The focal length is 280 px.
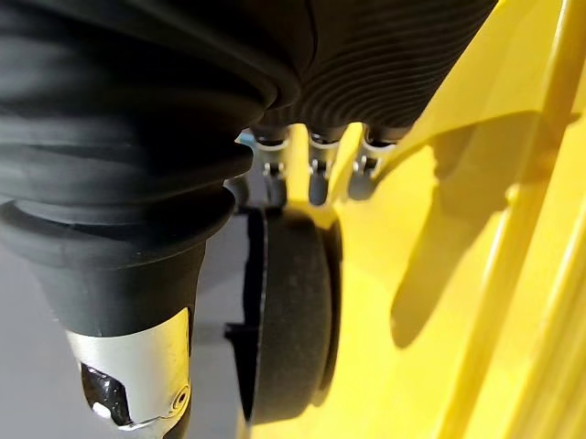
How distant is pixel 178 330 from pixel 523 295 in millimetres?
140

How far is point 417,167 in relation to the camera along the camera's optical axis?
16.8 centimetres

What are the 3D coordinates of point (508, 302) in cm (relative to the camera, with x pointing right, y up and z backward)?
(10.1, -3.2, -12.5)

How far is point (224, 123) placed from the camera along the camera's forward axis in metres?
0.062

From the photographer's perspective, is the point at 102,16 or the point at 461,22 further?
the point at 461,22

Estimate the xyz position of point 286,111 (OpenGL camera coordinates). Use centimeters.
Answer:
(0.0, 4.0, -9.2)

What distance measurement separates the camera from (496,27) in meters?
0.125

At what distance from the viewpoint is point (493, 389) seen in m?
0.127

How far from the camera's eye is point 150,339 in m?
0.079

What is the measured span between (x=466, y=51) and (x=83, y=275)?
0.612 feet

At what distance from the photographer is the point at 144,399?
0.089 metres

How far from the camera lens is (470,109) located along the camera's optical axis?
0.458ft

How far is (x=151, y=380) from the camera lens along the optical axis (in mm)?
87

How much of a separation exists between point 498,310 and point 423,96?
10.5 cm

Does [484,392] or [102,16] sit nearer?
[102,16]

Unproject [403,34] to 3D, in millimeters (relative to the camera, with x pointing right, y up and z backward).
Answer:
(27, 46, -64)

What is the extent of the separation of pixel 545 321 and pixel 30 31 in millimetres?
170

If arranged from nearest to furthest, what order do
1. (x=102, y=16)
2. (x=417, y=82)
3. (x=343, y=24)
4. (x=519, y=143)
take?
(x=102, y=16) → (x=343, y=24) → (x=417, y=82) → (x=519, y=143)

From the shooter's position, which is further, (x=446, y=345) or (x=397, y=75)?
(x=446, y=345)

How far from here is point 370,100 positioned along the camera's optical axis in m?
0.087

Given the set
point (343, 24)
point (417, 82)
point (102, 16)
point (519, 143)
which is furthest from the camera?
point (519, 143)

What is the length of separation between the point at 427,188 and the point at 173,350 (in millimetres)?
154

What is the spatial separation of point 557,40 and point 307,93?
0.363 ft
